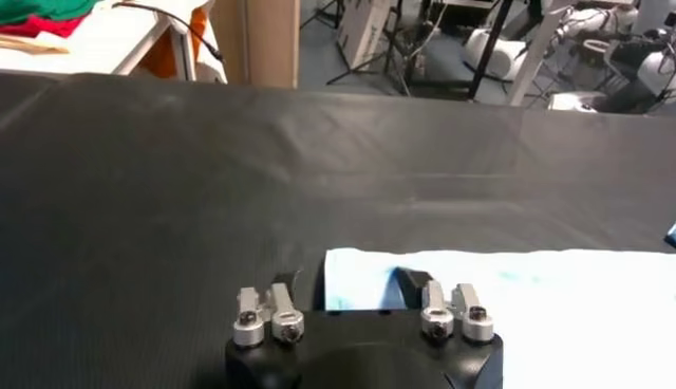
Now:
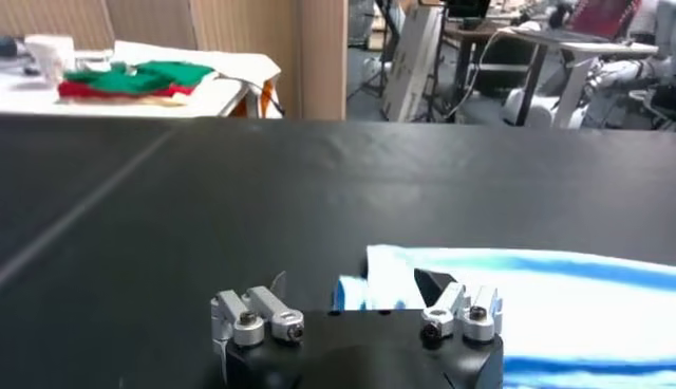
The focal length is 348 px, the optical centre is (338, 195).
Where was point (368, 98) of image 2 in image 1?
[322, 28]
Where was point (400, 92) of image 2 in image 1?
[359, 25]
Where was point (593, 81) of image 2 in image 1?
[560, 30]
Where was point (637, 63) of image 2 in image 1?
[604, 13]
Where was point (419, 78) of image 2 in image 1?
[381, 10]
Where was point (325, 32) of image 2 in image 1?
out of view
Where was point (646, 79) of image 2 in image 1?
[610, 30]
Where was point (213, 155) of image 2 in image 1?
[96, 154]
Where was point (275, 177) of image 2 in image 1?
[192, 198]
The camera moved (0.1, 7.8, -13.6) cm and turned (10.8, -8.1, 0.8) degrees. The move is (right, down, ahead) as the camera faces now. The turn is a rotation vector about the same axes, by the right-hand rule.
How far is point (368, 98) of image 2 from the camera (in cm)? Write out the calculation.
In image 1: (322, 28)
Lens distortion: small
Corrected for the turn = (322, 28) rotated by (-10.8, 8.1, -0.8) degrees = (369, 102)
Disparity in y = 102 − 98 = 4 px, too small to triangulate
Estimated depth ≈ 347.8 cm
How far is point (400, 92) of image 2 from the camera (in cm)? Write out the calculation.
In image 1: (359, 25)
Lens distortion: small
Corrected for the turn = (359, 25) rotated by (-10.8, 8.1, -0.8) degrees = (404, 98)
Disparity in y = 98 − 92 = 6 px, too small to triangulate
Estimated depth ≈ 263.5 cm
